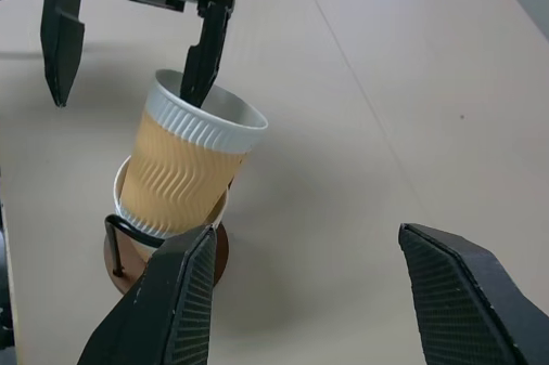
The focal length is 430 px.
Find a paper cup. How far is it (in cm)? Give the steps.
Location: (191, 150)
Edges: (136, 142), (232, 176)
Size in the image = sqrt((232 - 136)**2 + (176 - 142)**2) = 102 px
True size ~ 5.9 cm
Depth = focal length * true size / size in the image = 430 * 5.9 / 102 = 24.9 cm
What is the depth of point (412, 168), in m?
0.48
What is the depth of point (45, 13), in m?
0.24
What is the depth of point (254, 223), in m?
0.40
